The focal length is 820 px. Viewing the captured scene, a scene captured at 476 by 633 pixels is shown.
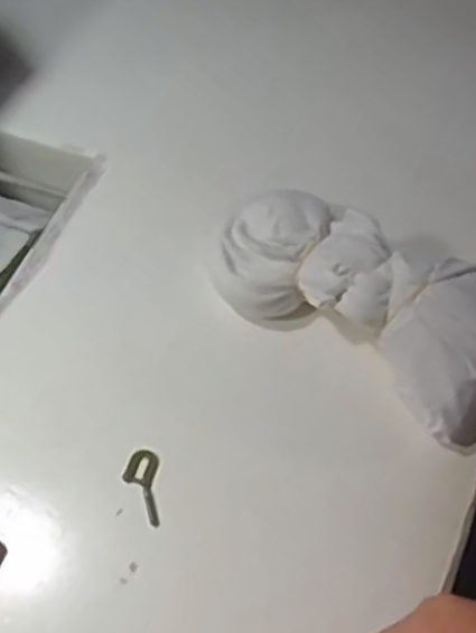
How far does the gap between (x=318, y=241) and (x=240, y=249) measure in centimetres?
3.9

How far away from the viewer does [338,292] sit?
1.261ft

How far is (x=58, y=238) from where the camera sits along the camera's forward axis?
456 mm

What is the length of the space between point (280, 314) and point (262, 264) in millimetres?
28

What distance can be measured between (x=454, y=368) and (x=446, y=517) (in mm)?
68

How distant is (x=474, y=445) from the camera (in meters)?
0.374

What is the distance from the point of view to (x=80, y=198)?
1.562 feet

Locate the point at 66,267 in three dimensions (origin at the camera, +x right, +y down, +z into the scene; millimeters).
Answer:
(-93, -26, 448)

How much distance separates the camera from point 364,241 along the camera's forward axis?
1.276ft

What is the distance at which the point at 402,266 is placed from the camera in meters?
0.376

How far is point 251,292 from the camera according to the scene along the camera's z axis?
404 mm

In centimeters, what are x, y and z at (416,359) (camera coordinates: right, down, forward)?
(7.9, 2.0, 36.5)

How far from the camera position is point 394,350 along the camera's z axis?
14.54 inches

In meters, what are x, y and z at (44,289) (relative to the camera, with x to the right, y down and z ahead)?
(-0.104, -0.014, 0.442)

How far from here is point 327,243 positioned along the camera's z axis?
395 millimetres
